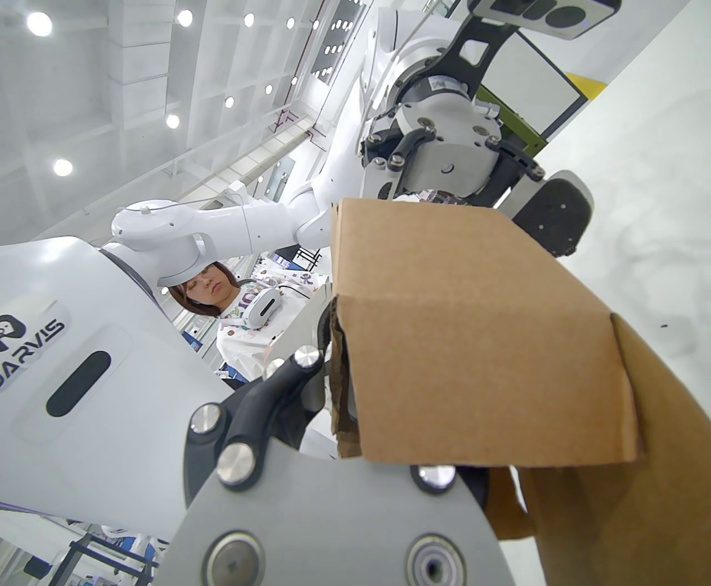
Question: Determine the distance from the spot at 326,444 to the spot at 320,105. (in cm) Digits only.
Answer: 711

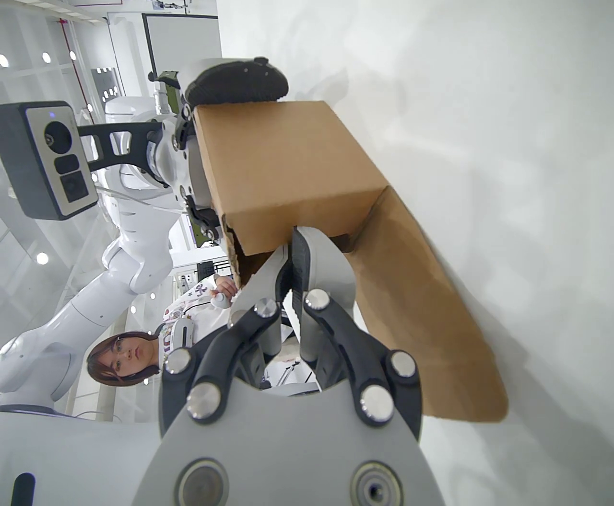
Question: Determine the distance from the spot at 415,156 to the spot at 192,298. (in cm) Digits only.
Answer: 104

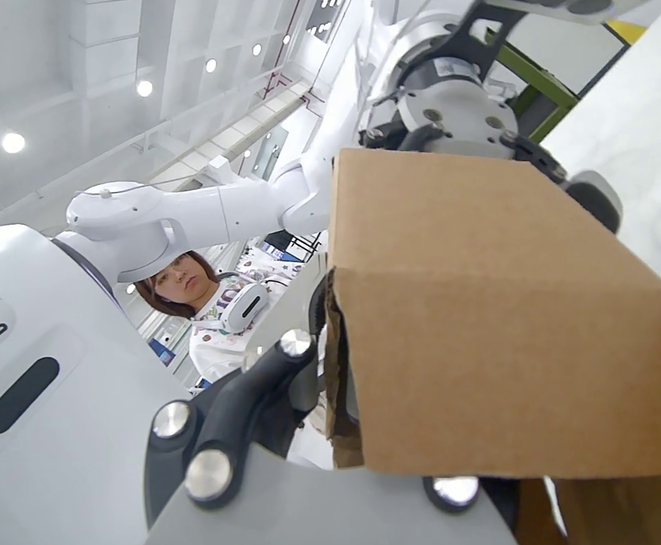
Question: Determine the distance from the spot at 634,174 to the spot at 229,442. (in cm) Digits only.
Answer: 40

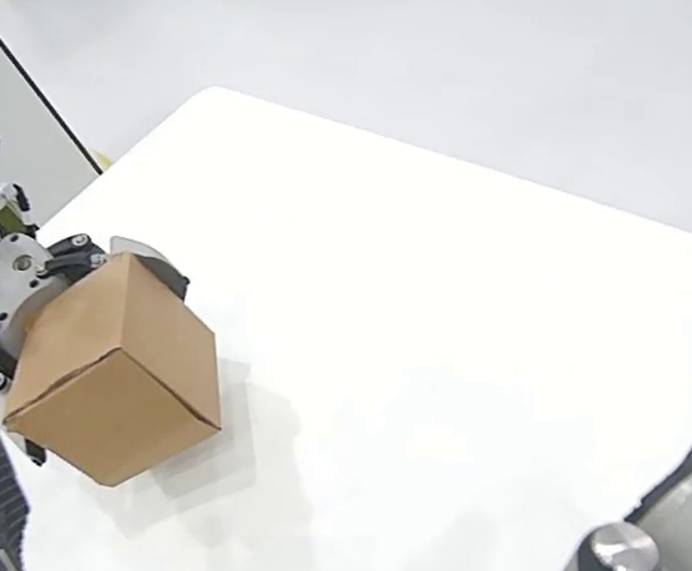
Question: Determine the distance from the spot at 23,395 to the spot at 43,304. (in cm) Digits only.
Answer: 7

